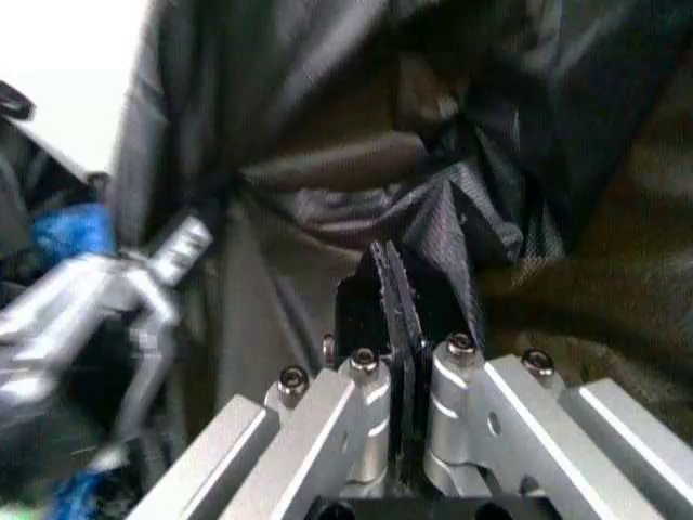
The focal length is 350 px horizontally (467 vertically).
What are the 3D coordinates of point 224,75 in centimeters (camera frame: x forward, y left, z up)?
(16.3, 5.4, 6.6)

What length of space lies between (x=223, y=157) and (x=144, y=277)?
6.2cm

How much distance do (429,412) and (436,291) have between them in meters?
0.03

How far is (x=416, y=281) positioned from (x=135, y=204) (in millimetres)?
129

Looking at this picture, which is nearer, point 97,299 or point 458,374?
point 458,374

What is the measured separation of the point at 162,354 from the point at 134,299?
0.069 feet

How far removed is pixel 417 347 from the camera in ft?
0.32

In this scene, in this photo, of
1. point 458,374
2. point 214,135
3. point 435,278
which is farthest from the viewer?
point 214,135

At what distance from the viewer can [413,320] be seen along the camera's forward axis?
0.10m

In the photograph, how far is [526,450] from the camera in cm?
6.7

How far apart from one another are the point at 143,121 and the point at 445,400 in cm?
14.7

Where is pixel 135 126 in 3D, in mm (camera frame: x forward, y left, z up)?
(151, 89, 44)

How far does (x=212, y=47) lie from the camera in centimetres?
15.5

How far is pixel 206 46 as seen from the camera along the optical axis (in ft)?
0.51

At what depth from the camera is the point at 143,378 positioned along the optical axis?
0.15 m

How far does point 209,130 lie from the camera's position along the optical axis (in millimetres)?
173

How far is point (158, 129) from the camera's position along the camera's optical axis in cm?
15.7

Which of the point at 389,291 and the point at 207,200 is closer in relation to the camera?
the point at 389,291

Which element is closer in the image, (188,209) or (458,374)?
(458,374)

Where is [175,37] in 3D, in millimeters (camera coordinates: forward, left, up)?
(144, 68, 70)

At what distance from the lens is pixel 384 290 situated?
117 mm

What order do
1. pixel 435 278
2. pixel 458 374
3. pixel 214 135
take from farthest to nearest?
pixel 214 135, pixel 435 278, pixel 458 374

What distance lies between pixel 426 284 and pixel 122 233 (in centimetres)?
13.8
